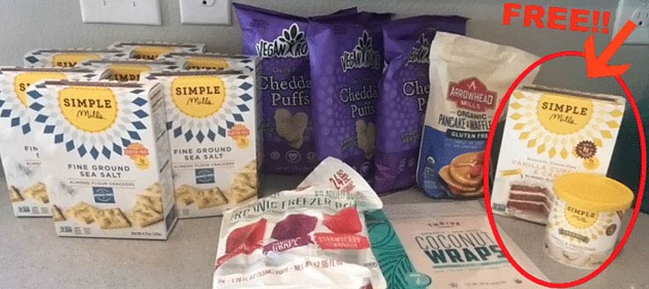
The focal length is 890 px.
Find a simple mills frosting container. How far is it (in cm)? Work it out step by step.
Pixel: (585, 218)
Opposite edges: (568, 265), (602, 175)
Span in pixels = √((602 - 568)² + (265 - 175)²) = 96 px
Real span ≈ 10.4 cm
Distance from the camera = focal length · real span / span in pixels = 890 · 10.4 / 96 = 96.4 cm
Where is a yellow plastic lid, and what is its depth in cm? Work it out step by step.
Pixel: (593, 192)
Opposite edges: (555, 184), (632, 200)
Span in pixels = √((632 - 555)² + (200 - 184)²) = 79 px
Real span ≈ 8.5 cm
Distance from the camera = focal length · real span / span in pixels = 890 · 8.5 / 79 = 95.8 cm
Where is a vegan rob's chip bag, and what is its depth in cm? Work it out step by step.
Pixel: (405, 96)
Opposite edges: (387, 191), (421, 17)
Span in pixels = √((421 - 387)² + (191 - 17)²) = 177 px
Real span ≈ 21.6 cm
Distance from the camera = focal length · real span / span in pixels = 890 · 21.6 / 177 = 108.6 cm
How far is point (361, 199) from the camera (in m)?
0.994
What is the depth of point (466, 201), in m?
1.109
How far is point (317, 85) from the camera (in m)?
1.062
